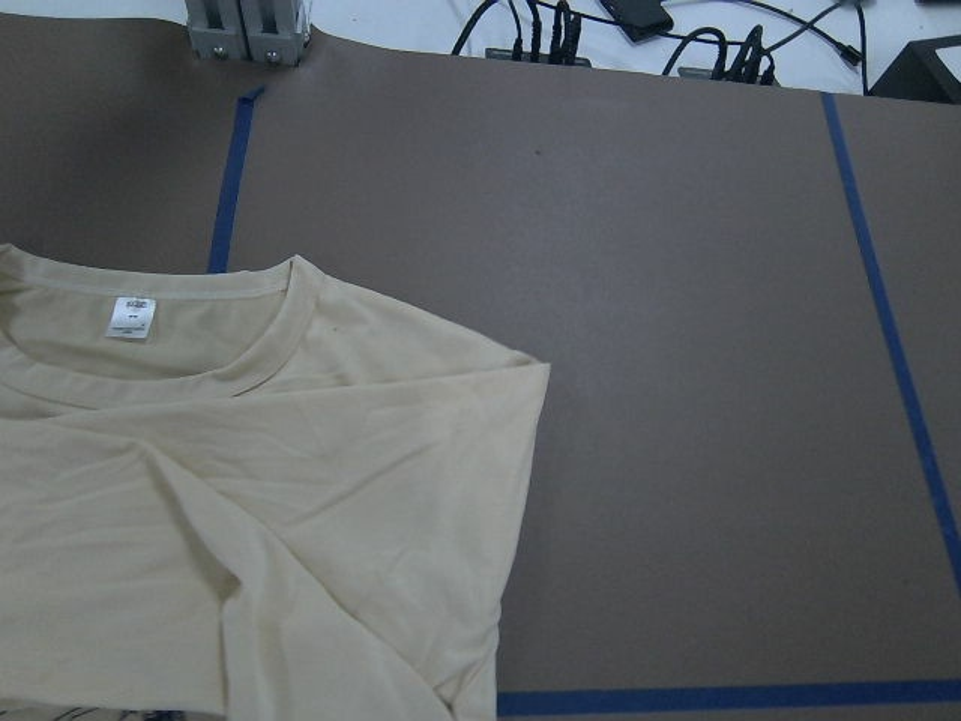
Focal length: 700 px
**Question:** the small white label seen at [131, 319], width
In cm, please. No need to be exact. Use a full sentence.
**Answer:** The small white label seen at [131, 319] measures 2 centimetres across.

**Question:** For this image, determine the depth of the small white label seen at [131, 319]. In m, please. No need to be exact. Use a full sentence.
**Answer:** In camera coordinates, the small white label seen at [131, 319] has a depth of 0.37 metres.

